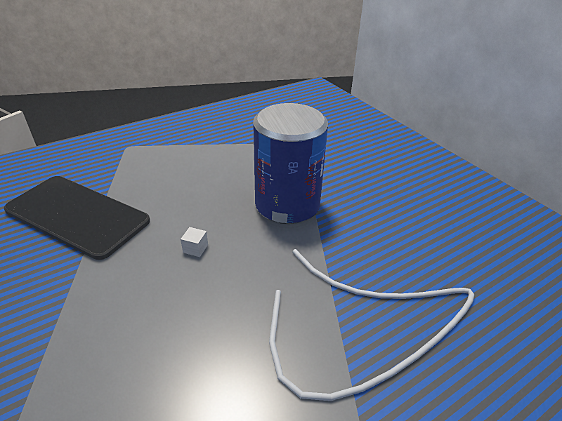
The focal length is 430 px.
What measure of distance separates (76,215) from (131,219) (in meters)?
0.06

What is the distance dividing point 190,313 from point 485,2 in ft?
1.80

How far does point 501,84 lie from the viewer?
58.9 centimetres

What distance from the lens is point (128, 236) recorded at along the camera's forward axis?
434mm

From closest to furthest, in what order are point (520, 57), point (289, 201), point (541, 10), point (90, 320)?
1. point (90, 320)
2. point (289, 201)
3. point (541, 10)
4. point (520, 57)

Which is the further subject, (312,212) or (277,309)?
(312,212)

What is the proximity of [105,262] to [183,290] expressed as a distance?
0.293 feet

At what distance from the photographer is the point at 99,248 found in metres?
0.42

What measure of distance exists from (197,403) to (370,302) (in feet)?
0.56

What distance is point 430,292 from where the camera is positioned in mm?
387

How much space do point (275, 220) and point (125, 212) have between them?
0.16 m

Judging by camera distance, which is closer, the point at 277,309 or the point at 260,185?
the point at 277,309

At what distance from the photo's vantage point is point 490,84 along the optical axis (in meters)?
0.60

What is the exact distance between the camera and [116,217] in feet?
1.49

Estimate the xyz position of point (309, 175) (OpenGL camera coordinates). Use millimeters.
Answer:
(28, 35, -424)

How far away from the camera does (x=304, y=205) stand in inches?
17.54

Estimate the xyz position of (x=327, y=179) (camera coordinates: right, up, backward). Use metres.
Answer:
(0.057, 0.038, -0.528)

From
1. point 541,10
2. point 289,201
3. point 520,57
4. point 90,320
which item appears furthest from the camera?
point 520,57

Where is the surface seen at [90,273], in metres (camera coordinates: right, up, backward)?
(-0.181, -0.060, -0.403)

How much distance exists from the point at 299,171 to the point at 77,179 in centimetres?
28.5

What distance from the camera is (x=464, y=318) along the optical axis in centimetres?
37.2

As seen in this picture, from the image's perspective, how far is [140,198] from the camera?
49.2 cm
